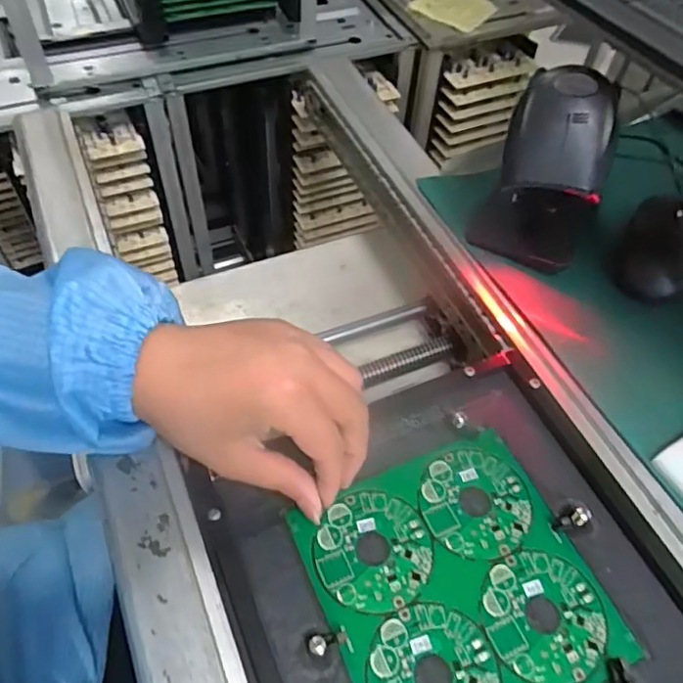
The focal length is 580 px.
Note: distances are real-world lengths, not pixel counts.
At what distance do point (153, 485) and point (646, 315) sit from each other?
36.7cm

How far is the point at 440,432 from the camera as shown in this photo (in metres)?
0.373

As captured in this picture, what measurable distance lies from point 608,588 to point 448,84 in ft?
2.155

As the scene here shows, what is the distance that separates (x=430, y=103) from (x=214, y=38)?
0.295m

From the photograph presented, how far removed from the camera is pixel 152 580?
30.2 cm

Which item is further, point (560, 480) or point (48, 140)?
point (48, 140)

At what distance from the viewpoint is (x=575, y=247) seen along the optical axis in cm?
46.8

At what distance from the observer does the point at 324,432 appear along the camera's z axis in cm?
30.3

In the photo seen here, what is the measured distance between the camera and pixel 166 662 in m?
0.281

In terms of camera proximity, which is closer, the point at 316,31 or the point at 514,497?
the point at 514,497

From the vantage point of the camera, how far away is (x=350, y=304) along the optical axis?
0.575m

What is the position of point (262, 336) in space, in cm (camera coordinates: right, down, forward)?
(-4.3, -0.3, 31.2)

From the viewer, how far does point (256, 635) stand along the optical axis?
30.1 cm

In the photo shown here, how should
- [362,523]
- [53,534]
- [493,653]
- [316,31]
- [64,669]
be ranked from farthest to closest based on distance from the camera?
[316,31], [53,534], [64,669], [362,523], [493,653]

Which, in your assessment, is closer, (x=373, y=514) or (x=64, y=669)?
(x=373, y=514)

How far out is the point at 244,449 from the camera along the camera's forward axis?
12.15 inches

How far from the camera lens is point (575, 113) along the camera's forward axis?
0.367 metres

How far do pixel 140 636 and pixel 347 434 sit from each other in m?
0.144

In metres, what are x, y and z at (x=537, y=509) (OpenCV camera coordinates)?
(0.118, 0.101, 0.347)

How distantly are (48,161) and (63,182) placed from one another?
0.027 meters

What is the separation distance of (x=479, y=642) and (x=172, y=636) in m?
0.157

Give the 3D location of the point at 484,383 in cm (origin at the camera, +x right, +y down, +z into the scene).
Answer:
(9.8, 2.9, 39.7)

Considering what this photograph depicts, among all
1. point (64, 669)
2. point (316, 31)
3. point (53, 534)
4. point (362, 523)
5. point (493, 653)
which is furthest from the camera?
point (316, 31)
